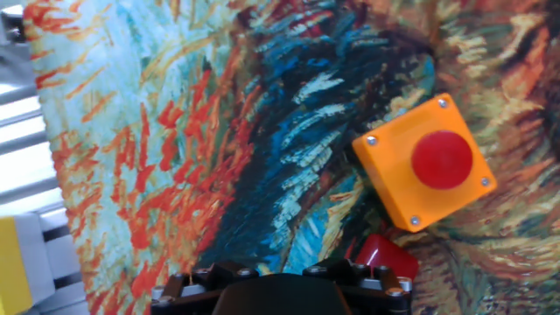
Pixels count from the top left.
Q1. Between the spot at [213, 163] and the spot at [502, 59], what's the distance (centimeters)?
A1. 27.2 cm

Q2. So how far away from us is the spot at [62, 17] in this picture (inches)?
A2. 13.3 in

